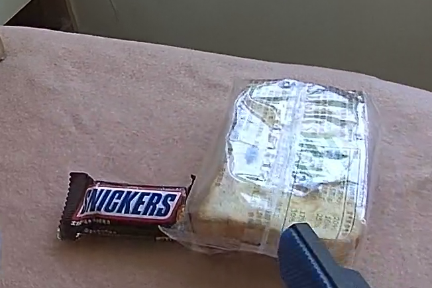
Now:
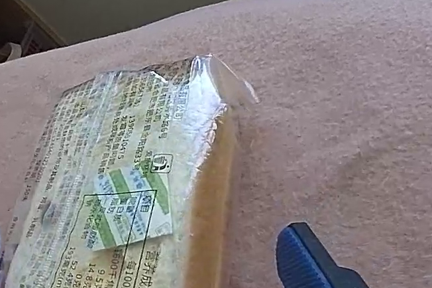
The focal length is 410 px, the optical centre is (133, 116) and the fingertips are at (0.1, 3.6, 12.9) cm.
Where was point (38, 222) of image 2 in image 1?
[252, 157]
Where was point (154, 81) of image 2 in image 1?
[336, 95]
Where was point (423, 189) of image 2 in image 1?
out of view
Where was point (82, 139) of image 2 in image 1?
[283, 113]
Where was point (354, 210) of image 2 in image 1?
[423, 206]
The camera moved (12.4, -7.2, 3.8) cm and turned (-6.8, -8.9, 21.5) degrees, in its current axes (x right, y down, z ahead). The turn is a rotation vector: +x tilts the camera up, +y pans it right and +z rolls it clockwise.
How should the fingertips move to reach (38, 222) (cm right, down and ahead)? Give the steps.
Match in image 1: (252, 157)
Lens distortion: small
With the camera's turn undone = (252, 157) rotated by (6.8, 8.9, -21.5) degrees = (322, 49)
Parallax in x = 322 - 38 = 284 px
Pixels from centre = 322 - 133 = 189 px
Depth = (focal length · move right - pixels from centre · move ahead) / parallax = (410 · 12.4 - 189 · 3.8) / 284 = (5084 - 718.2) / 284 = 4365.8 / 284 = 15.4 cm
Right of the camera ≈ -3.7 cm
Down from the camera ≈ 4.2 cm
Offset = (right, down, depth) - fingertips = (-3.7, 4.2, 15.4) - (0.1, 3.6, 12.9) = (-3.8, 0.6, 2.5) cm
Would the fingertips close on that exact spot? no
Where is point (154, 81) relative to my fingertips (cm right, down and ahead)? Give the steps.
Match in image 1: (336, 95)
Lens distortion: too large to triangulate
Estimated depth ≈ 15.0 cm
Right of the camera = (x - centre x) · depth / focal length = (154 - 133) · 15.0 / 410 = 0.8 cm
Down from the camera = (y - centre y) · depth / focal length = (81 - 116) · 15.0 / 410 = -1.3 cm
Offset = (right, down, depth) - fingertips = (0.8, -1.3, 15.0) - (0.1, 3.6, 12.9) = (0.7, -4.9, 2.1) cm
Would the fingertips close on that exact spot? no
